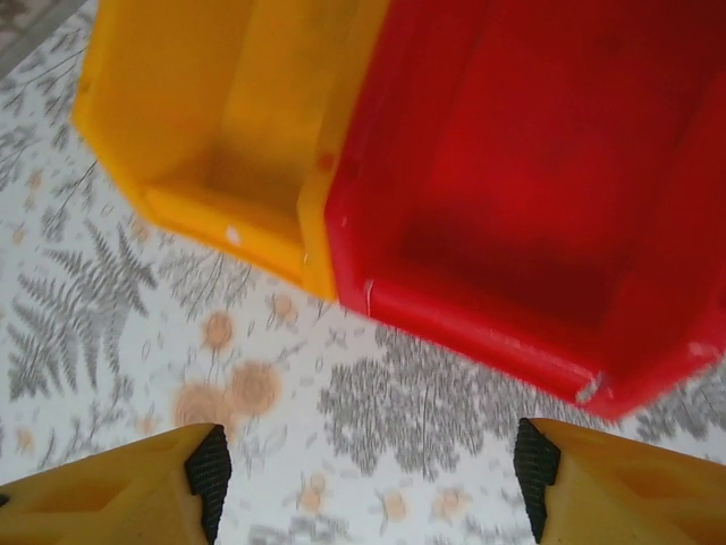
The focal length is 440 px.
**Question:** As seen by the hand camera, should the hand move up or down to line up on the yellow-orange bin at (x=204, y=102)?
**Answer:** Up.

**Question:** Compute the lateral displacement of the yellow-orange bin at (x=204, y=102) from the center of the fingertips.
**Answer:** Left by 8.4 centimeters.

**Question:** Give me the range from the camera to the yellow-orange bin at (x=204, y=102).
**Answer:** 22.9 centimeters.

